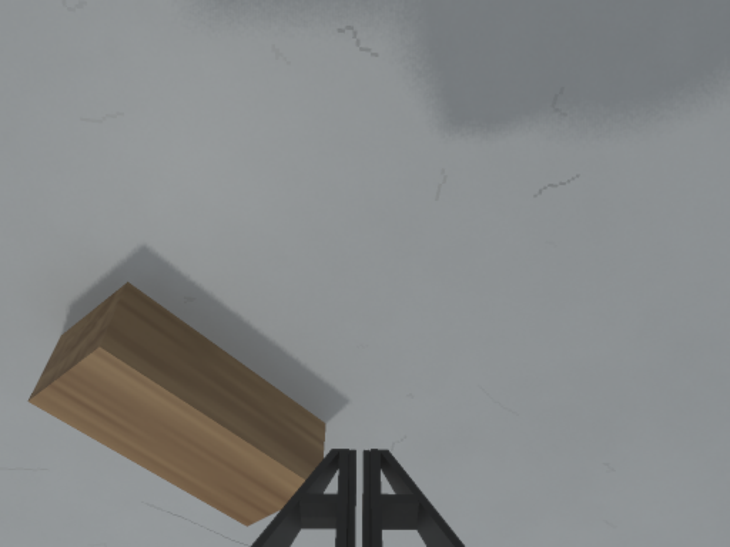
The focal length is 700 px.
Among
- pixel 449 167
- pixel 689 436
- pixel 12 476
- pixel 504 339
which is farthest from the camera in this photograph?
pixel 12 476

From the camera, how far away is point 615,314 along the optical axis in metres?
0.180

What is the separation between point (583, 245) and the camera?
0.547ft

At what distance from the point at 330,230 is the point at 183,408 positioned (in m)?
0.057

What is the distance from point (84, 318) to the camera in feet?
0.602

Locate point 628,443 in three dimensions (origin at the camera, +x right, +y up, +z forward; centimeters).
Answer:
(8.0, -5.2, 21.4)

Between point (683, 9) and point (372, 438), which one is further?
point (372, 438)

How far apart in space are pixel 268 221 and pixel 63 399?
67 mm

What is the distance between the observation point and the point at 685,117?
145 millimetres

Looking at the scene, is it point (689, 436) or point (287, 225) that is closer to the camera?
point (287, 225)

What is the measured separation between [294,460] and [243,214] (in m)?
0.071

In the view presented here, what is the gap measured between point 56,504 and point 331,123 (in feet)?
0.581

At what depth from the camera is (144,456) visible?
0.608 ft

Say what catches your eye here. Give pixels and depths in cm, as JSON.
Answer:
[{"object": "block", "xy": [180, 408], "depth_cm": 17.2}]

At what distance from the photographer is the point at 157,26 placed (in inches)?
5.32

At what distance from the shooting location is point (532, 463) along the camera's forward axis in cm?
22.2

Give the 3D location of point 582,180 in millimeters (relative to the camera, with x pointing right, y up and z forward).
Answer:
(48, 21, 155)

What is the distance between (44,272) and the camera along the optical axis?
0.176 m
